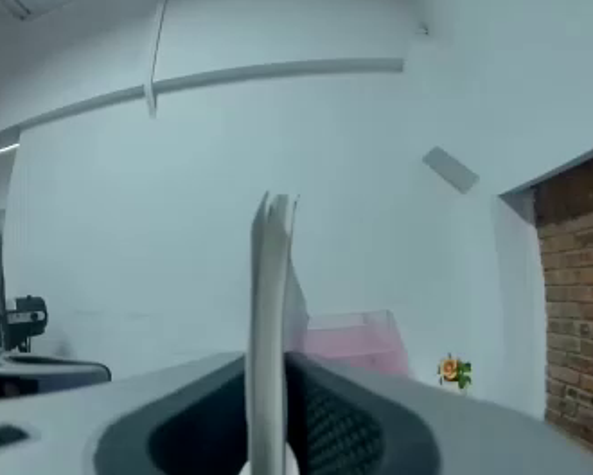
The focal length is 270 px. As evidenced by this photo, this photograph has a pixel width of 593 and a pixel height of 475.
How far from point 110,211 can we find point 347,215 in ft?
3.42

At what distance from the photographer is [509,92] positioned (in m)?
0.69

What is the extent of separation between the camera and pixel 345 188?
1.05 meters

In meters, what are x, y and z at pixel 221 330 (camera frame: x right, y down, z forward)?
(-0.283, 0.358, 0.995)

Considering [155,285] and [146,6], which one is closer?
[155,285]

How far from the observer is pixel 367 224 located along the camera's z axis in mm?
1029

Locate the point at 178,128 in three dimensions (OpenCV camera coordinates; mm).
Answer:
(-533, -492, 1112)

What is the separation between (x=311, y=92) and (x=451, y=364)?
1.17 meters

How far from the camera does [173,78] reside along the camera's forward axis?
3.557 ft

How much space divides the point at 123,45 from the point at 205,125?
78.1 cm

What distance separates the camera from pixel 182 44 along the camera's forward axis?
1.11m

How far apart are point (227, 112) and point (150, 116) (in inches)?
15.57

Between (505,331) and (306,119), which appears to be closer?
(505,331)

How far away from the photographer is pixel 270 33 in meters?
1.09

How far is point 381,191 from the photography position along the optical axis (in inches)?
41.09

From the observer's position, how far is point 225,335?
0.99 m

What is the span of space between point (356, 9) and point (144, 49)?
3.660 ft

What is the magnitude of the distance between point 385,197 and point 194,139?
0.85 m

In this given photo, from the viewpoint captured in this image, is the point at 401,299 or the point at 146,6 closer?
the point at 401,299

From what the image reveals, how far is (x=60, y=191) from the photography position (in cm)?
110.3

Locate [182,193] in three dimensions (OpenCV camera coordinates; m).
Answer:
(-0.479, -0.183, 1.073)
